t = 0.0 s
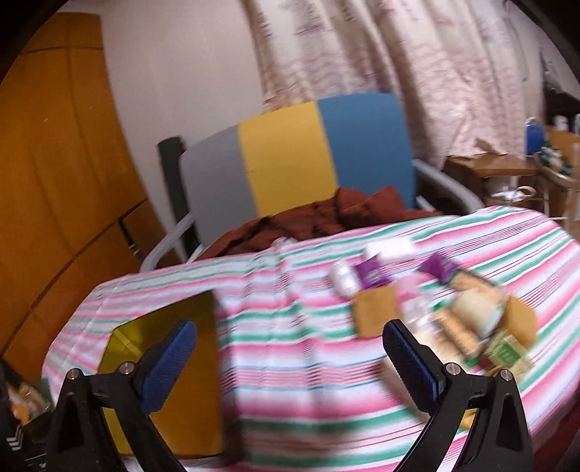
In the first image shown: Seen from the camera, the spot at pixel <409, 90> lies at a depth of 688 mm.
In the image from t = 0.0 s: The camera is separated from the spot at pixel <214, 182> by 1014 mm.
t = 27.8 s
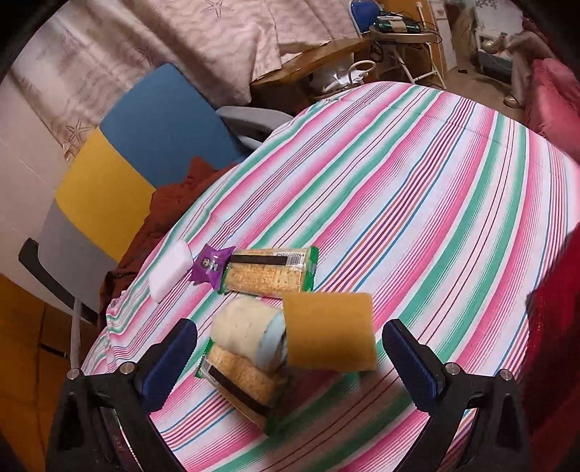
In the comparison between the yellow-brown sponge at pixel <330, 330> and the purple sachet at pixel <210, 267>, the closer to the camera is the yellow-brown sponge.
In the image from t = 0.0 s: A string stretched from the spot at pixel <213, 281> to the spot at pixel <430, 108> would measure 1055 mm.
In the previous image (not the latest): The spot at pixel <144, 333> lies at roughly 371 mm from the camera.
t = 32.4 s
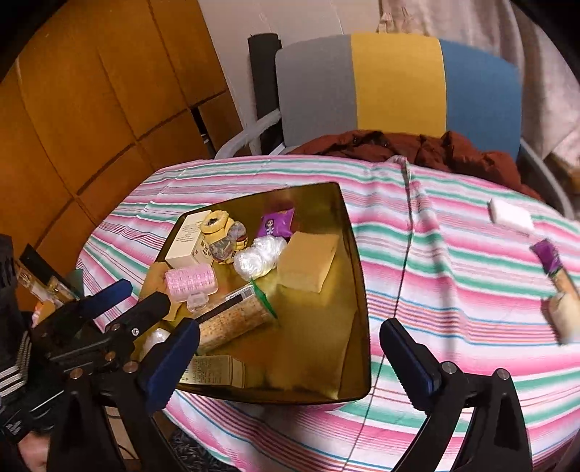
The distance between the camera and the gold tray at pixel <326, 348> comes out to 212 mm.
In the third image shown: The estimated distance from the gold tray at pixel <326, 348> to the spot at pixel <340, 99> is 936 mm.
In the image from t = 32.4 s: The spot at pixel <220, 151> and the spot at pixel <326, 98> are 505 mm apart.
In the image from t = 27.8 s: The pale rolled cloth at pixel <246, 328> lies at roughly 174 mm from the camera.
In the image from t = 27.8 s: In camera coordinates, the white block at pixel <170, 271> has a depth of 302 mm.
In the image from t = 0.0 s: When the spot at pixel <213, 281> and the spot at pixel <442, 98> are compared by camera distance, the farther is the spot at pixel <442, 98>.
